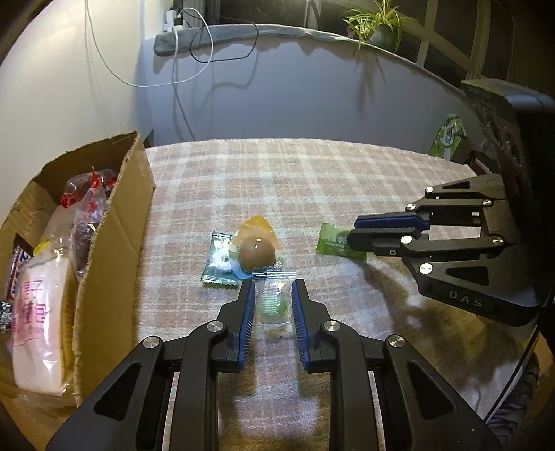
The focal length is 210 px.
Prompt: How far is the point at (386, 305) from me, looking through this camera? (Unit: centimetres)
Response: 13.5

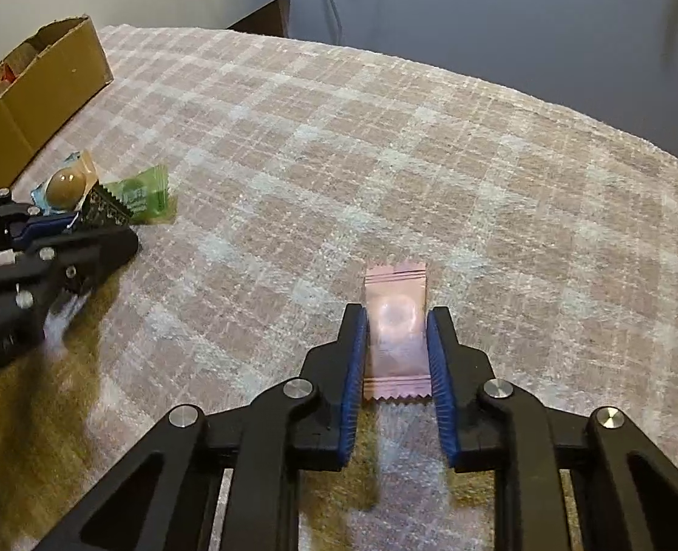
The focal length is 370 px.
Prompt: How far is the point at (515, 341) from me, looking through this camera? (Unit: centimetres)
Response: 12.0

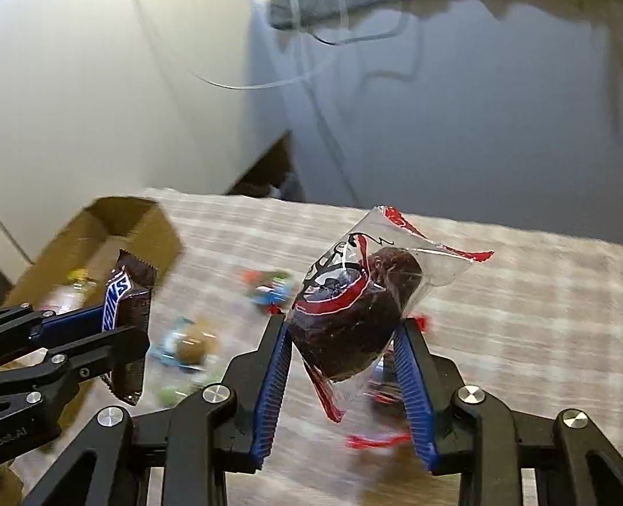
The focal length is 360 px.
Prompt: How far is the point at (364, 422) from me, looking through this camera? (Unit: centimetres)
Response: 20.1

